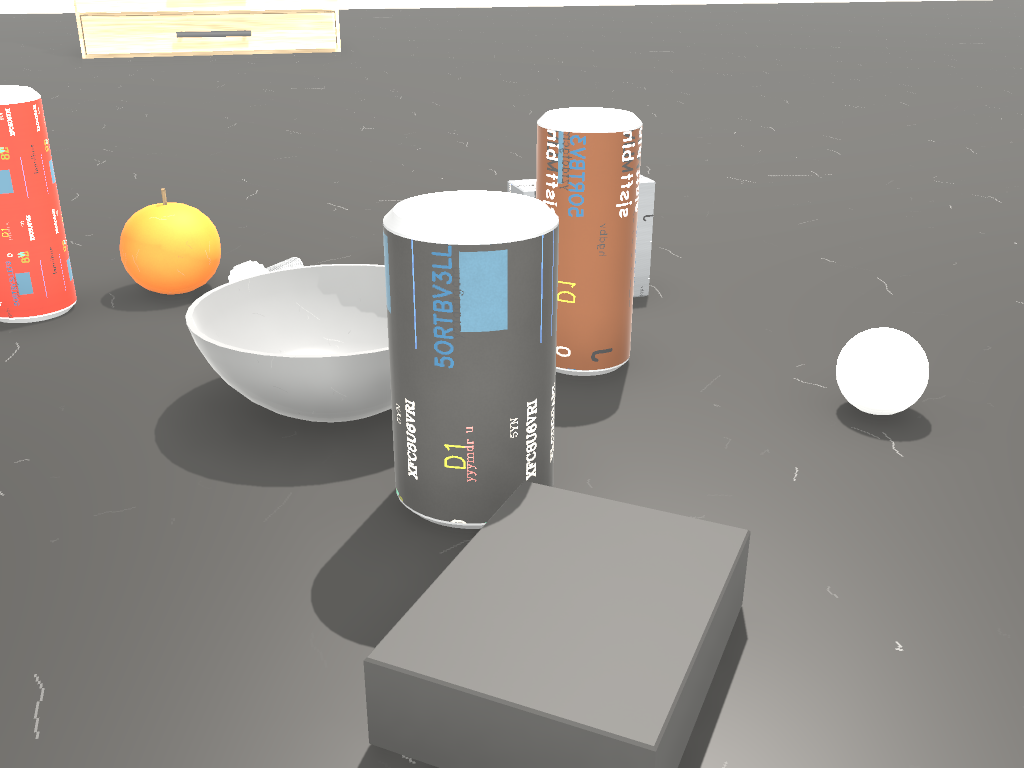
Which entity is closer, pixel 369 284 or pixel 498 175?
pixel 369 284

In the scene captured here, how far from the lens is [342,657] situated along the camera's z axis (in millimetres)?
328

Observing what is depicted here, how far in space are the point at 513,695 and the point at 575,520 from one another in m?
0.091

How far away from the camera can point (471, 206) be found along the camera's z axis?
1.247 ft

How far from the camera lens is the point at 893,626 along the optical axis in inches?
13.56

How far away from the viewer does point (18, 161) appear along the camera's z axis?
1.896 feet

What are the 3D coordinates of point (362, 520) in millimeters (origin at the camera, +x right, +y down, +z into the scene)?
(-60, 55, 406)

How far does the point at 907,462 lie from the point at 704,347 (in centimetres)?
15.5

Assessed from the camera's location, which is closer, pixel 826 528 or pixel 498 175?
pixel 826 528

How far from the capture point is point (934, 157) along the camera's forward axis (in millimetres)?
1100

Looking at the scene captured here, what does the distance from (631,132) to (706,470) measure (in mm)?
171

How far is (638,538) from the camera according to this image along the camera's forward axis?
337 mm

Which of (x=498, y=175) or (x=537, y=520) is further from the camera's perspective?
(x=498, y=175)

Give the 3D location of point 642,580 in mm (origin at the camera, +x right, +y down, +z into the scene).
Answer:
(41, 61, 314)

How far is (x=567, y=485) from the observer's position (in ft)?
1.420

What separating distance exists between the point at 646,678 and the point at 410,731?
0.223ft

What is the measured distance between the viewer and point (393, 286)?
0.373m
